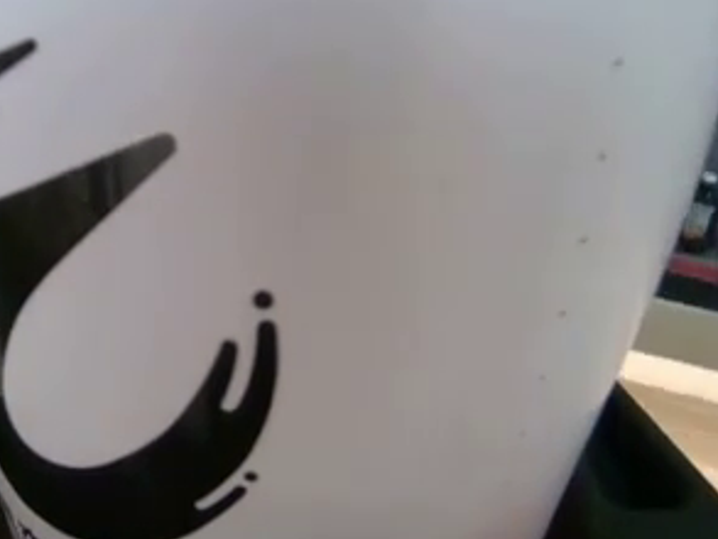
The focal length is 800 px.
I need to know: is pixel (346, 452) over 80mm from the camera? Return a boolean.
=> false
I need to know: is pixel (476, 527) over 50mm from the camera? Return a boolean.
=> true
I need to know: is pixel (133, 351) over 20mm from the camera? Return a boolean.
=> true
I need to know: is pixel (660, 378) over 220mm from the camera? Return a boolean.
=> true
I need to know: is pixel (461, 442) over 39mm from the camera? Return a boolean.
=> true
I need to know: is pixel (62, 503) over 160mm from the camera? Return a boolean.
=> false
